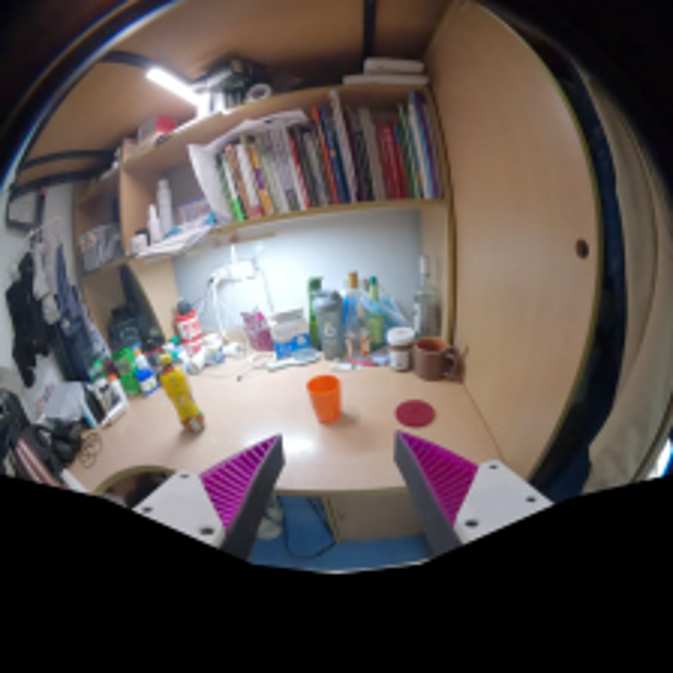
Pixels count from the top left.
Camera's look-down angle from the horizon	24°
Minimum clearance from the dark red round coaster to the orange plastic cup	13.1 cm
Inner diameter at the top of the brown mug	8.9 cm
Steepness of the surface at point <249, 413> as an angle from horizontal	0°
